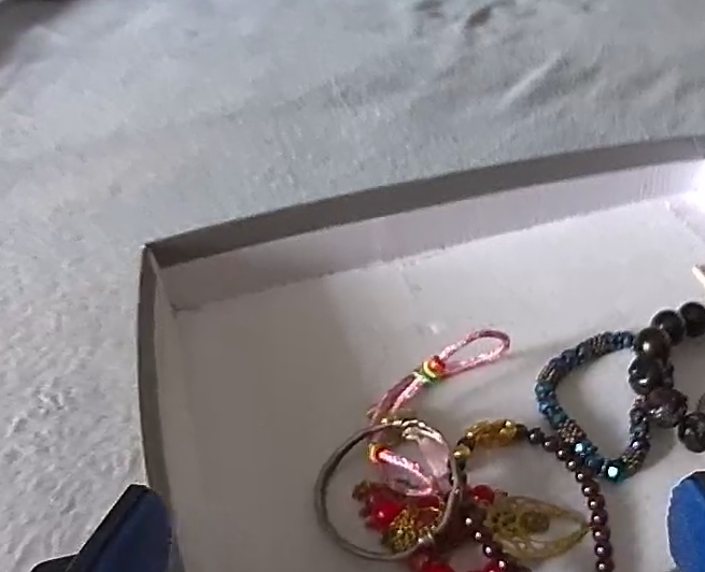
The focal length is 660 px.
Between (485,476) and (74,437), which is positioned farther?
(74,437)

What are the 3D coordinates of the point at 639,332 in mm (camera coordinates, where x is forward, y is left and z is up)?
(248, -115, -18)

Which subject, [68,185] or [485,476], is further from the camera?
[68,185]

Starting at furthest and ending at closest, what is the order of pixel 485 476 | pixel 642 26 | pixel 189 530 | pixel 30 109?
1. pixel 642 26
2. pixel 30 109
3. pixel 485 476
4. pixel 189 530

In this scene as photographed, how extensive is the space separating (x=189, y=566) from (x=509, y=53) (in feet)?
1.551

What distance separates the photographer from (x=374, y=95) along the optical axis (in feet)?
1.482

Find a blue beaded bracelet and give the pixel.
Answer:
[583, 392]

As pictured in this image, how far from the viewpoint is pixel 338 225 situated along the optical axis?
0.277 meters

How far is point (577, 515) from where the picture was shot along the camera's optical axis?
7.38 inches

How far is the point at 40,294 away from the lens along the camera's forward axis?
30.0cm

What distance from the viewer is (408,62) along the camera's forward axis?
49.5 centimetres

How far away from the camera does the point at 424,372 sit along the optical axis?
9.27 inches

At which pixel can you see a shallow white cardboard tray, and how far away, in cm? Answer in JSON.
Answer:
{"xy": [209, 352], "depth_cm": 25.7}

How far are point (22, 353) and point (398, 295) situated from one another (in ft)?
0.552

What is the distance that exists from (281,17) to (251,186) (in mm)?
333

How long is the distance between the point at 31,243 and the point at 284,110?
0.193 m

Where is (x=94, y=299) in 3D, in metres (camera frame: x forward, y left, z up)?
(0.293, 0.121, -0.005)

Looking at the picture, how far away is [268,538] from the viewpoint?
19.1cm

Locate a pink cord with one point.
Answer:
(454, 362)

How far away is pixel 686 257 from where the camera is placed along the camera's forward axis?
282mm
